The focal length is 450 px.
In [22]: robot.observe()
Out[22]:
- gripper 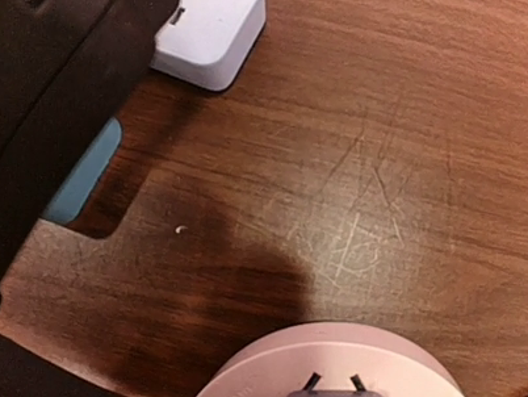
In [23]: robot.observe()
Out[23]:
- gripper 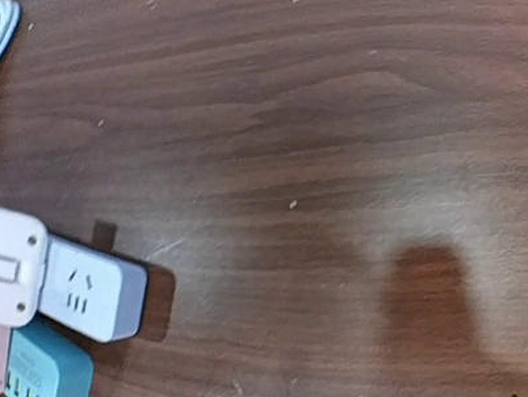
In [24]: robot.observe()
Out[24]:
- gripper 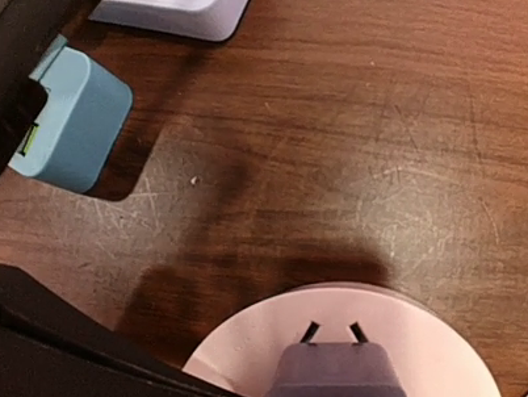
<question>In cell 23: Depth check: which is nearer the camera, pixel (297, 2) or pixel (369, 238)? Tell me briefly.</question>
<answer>Pixel (369, 238) is closest.</answer>
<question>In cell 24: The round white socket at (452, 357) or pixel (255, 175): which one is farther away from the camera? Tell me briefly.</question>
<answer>The farther one is pixel (255, 175).</answer>
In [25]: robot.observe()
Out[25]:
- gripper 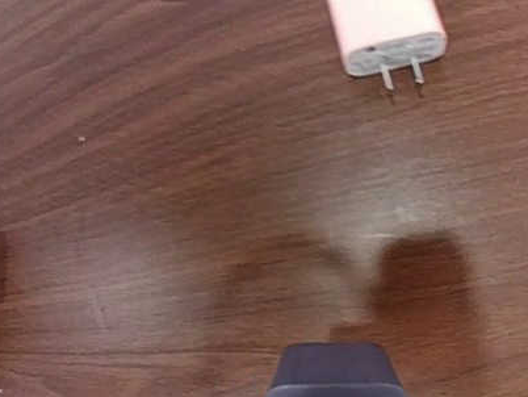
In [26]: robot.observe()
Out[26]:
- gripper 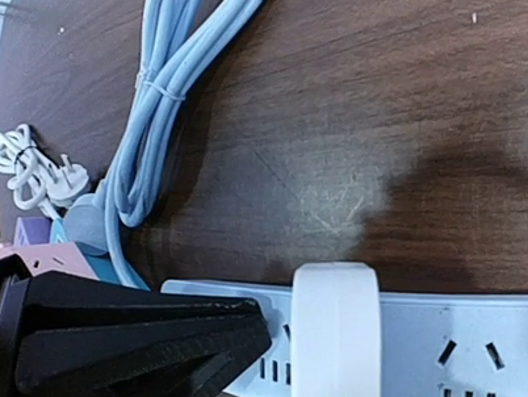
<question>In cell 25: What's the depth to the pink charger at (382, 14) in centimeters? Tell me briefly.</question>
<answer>Approximately 15.8 centimeters.</answer>
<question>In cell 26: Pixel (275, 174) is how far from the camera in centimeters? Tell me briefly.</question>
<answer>Estimated at 19.0 centimeters.</answer>
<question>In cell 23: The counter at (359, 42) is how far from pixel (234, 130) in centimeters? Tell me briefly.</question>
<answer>~8.4 centimeters</answer>
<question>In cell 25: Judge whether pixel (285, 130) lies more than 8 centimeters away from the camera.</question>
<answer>yep</answer>
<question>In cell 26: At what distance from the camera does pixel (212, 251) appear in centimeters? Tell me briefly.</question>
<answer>It's about 21.9 centimeters away.</answer>
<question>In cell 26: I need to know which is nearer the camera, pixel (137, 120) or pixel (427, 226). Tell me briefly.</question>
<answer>Pixel (427, 226) is closer to the camera.</answer>
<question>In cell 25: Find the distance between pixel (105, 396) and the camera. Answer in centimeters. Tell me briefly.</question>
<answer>Estimated at 20.3 centimeters.</answer>
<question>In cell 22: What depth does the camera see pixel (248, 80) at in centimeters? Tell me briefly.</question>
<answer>Roughly 17.3 centimeters from the viewpoint.</answer>
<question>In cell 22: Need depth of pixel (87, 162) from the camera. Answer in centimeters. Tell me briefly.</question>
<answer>Pixel (87, 162) sits about 15.8 centimeters away.</answer>
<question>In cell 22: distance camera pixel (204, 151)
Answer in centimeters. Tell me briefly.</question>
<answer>16.9 centimeters.</answer>
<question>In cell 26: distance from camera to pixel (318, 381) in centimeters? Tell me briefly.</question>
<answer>The camera is 7.4 centimeters from pixel (318, 381).</answer>
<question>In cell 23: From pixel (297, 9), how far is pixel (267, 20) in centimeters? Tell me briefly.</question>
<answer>Around 1.9 centimeters.</answer>
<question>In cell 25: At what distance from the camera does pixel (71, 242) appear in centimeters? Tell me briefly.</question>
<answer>I'd say 22.1 centimeters.</answer>
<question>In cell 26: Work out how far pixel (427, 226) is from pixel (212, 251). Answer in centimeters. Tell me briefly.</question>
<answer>Somewhere around 11.2 centimeters.</answer>
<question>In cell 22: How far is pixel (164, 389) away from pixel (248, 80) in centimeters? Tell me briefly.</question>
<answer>approx 12.3 centimeters</answer>
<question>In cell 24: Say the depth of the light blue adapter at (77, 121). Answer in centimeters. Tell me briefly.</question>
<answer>It's roughly 14.9 centimeters from the lens.</answer>
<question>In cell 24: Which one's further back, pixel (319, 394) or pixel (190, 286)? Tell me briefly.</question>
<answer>Probably pixel (190, 286).</answer>
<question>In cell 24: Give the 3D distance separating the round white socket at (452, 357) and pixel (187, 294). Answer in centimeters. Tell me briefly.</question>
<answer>It's about 9.3 centimeters.</answer>
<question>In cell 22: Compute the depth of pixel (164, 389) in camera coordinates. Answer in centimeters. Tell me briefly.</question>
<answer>Maybe 15.5 centimeters.</answer>
